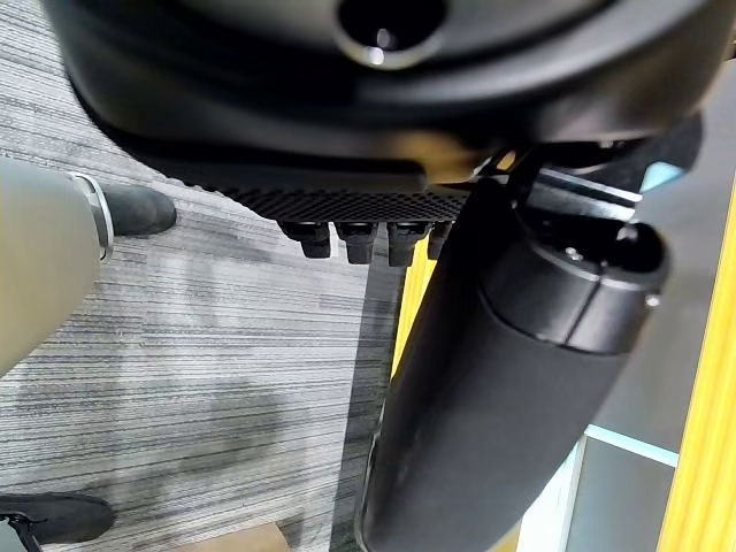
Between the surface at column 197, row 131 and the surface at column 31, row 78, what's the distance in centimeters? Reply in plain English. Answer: Straight line: 58.1 centimetres.
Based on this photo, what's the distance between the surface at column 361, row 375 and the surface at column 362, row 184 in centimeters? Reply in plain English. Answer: About 67.3 centimetres apart.
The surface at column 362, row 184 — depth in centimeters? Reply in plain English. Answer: The camera is 6.6 centimetres from the surface at column 362, row 184.
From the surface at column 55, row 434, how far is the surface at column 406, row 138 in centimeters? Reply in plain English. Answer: Estimated: 62.7 centimetres.
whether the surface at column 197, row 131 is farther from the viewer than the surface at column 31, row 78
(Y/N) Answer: N
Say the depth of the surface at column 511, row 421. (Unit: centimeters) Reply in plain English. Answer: The depth is 6.4 centimetres.
